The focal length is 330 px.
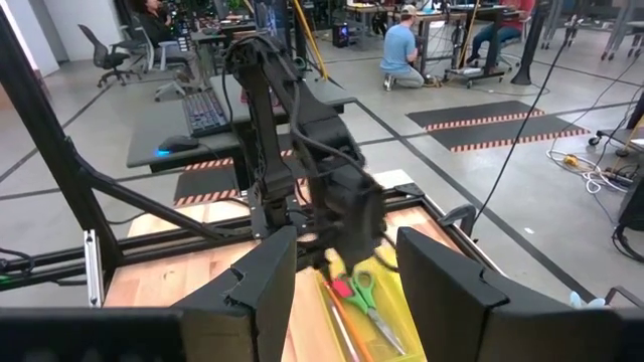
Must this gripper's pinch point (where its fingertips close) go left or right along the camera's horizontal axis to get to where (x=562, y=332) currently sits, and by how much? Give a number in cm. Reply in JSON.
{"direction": "right", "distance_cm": 2.2}

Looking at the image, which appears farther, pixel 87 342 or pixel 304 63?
pixel 304 63

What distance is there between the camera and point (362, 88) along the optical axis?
15.393 ft

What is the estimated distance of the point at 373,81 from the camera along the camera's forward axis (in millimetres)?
4973

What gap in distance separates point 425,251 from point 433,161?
2898 mm

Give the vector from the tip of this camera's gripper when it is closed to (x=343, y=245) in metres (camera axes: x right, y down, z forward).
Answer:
(0.024, 0.071, 0.357)

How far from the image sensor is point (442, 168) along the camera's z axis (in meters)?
2.708

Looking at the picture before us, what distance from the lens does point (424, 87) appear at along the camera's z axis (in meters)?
4.609

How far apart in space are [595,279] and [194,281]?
2026 mm

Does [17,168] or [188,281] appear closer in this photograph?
[188,281]

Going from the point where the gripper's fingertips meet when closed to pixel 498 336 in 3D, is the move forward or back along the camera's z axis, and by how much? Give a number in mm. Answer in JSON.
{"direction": "back", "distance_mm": 52}

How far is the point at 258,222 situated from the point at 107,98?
4971 mm

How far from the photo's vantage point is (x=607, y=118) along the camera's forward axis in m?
3.433

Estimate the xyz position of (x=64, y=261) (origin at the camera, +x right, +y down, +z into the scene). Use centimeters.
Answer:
(-55.5, 17.2, 70.5)

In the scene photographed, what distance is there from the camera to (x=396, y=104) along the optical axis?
13.427ft

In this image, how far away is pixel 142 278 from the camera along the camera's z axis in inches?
26.44

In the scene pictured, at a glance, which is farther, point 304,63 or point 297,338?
point 304,63

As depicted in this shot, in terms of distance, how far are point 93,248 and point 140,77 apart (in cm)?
550.6

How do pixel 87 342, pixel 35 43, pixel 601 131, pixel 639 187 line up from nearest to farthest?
pixel 87 342
pixel 639 187
pixel 601 131
pixel 35 43

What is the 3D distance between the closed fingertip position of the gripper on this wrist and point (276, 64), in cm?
45.0

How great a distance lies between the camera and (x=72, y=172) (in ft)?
1.882

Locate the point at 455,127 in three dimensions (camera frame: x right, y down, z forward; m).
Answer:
(1.427, -0.585, 3.412)

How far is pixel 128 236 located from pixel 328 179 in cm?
58.8

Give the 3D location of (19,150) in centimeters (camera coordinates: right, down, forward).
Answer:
(-307.6, -33.5, 332.1)

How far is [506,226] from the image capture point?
6.805 feet

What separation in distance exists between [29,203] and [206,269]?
2.672m

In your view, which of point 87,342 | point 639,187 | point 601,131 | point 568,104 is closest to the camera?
point 87,342
